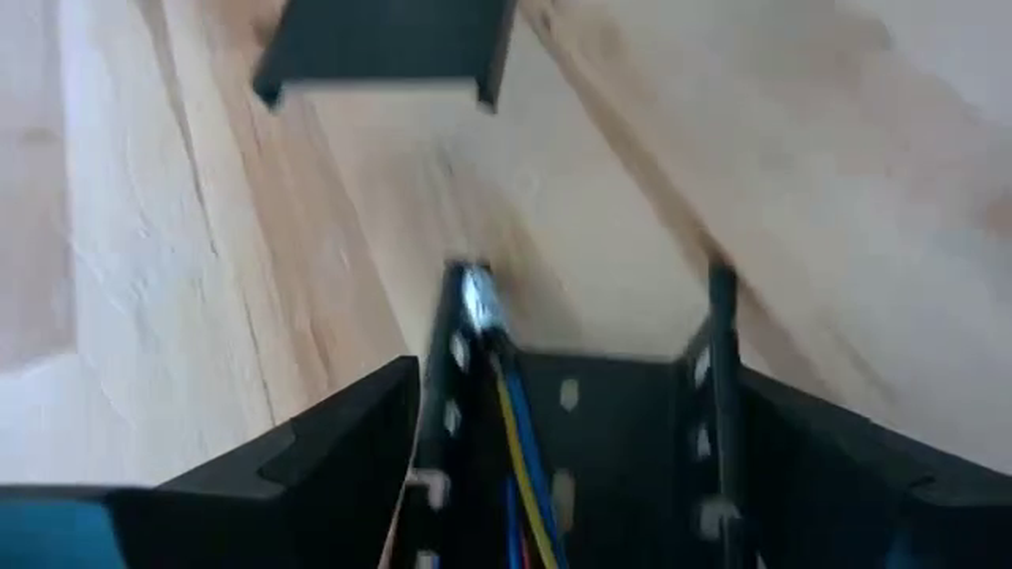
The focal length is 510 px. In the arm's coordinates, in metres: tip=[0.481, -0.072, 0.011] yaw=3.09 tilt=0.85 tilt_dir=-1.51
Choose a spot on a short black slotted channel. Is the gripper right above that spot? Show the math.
Short black slotted channel: at (570, 427)
Where the gripper would land: (560, 399)
Error right in the image: about 0.002 m
Error up in the image: about -0.007 m
Image right, in the arm's axes = (cos(yaw), sin(yaw)) = (cos(3.09), sin(3.09)) = (-0.999, 0.052)
Image up, in the arm's axes = (-sin(yaw), cos(yaw)) = (-0.052, -0.999)
Move = error right * image right + error up * image up = 0.002 * (-0.999, 0.052) + (-0.007) * (-0.052, -0.999) = (-0.002, 0.007) m
New position = tip + move = (0.481, -0.072) + (-0.002, 0.007) = (0.479, -0.065) m
Distance to move = sqrt((-0.002)^2 + 0.007^2) = 0.007 m
Lined up (within 0.02 m)? 0.007 < 0.02, so yes
